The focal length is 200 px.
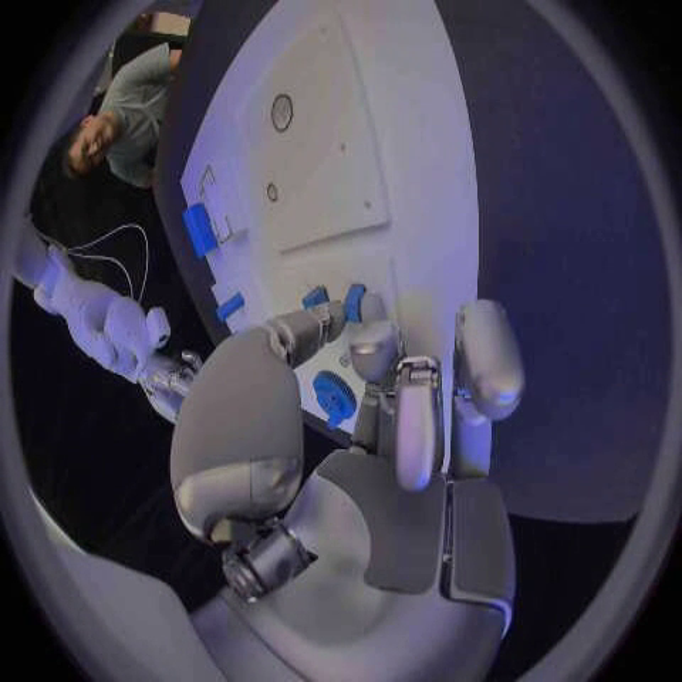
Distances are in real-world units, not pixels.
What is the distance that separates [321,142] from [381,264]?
0.075 m

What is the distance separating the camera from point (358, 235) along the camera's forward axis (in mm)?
121

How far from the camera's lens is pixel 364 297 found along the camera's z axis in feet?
0.418

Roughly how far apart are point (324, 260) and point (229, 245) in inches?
6.38

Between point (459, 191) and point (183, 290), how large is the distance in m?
0.755

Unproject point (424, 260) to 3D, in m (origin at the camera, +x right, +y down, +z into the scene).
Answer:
(0.049, -0.039, 0.107)

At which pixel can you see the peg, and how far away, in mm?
(353, 301), 126 mm

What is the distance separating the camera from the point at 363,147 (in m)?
0.086

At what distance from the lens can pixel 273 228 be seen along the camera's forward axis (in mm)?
151

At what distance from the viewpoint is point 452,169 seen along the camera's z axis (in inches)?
2.87

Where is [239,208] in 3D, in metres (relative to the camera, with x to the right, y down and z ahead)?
(-0.107, -0.110, 0.163)

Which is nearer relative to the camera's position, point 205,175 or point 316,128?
point 316,128

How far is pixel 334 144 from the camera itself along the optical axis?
0.092 meters

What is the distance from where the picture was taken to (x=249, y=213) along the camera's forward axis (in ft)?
0.537

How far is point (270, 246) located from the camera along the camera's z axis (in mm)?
171

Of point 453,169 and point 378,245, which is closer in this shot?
point 453,169

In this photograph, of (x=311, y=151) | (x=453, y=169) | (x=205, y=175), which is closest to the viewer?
(x=453, y=169)

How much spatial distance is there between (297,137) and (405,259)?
0.325 ft
